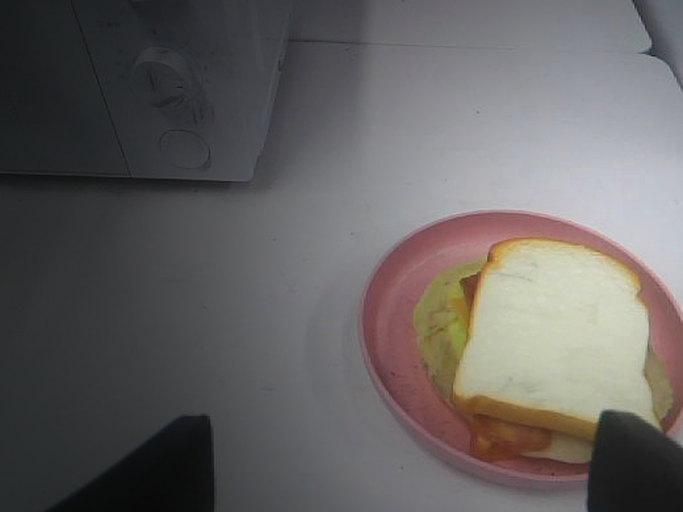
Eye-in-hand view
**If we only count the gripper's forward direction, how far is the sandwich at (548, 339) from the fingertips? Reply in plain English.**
Counting only the direction the gripper points, the sandwich at (548, 339) is ahead of the jaw tips by 24.4 centimetres.

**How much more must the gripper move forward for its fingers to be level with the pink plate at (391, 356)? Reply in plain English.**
For the fingertips to be even with the pink plate at (391, 356), the arm must advance 28.1 centimetres.

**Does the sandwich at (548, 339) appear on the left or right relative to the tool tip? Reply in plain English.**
The sandwich at (548, 339) lies to the gripper's right.

